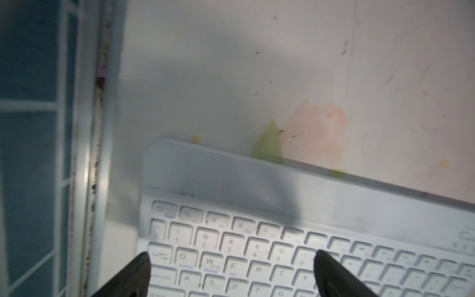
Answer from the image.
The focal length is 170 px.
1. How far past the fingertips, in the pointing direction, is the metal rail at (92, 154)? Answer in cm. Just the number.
7.4
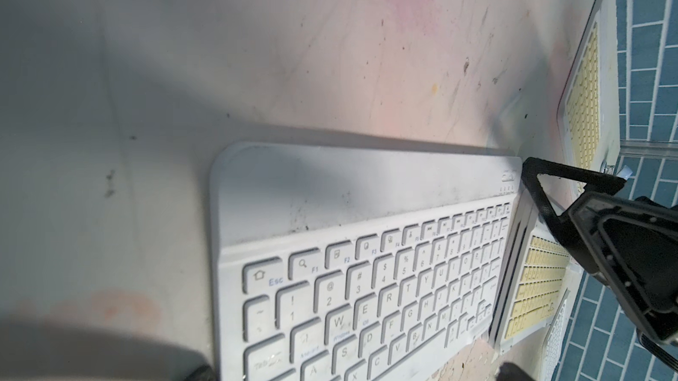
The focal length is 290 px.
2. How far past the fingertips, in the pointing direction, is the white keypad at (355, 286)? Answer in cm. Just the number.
4.0
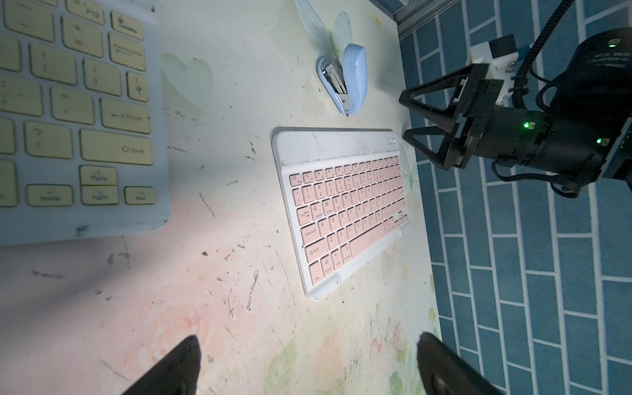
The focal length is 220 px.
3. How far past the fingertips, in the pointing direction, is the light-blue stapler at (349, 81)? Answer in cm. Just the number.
20.6
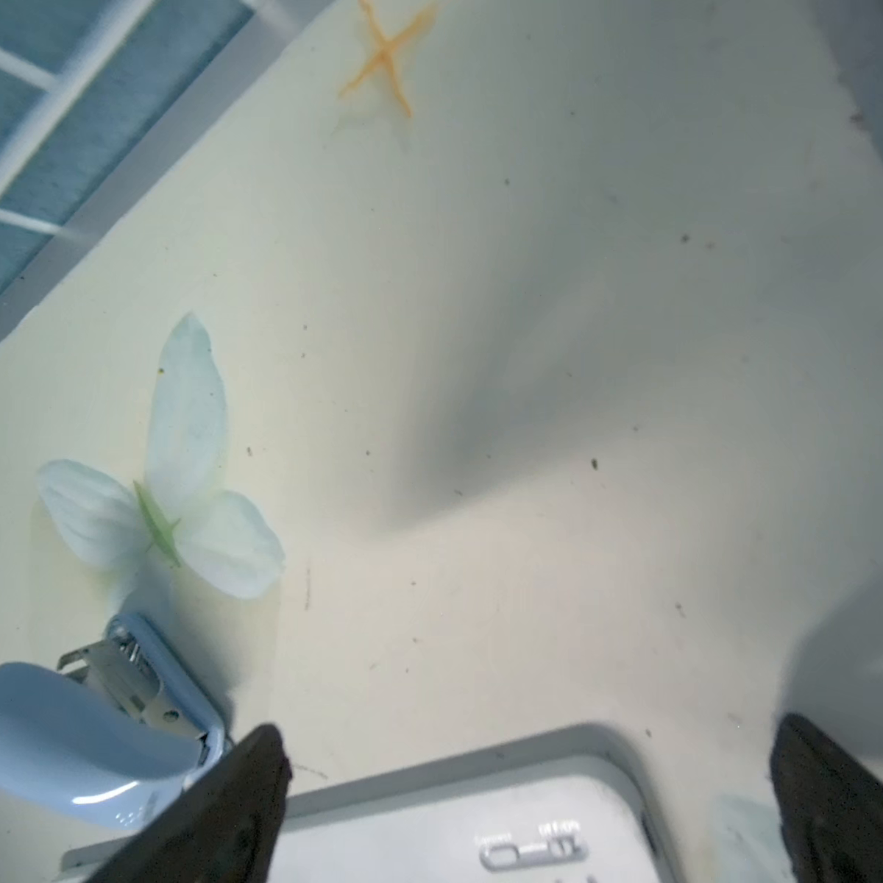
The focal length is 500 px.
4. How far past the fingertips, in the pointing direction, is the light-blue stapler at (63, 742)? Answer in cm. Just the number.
2.0
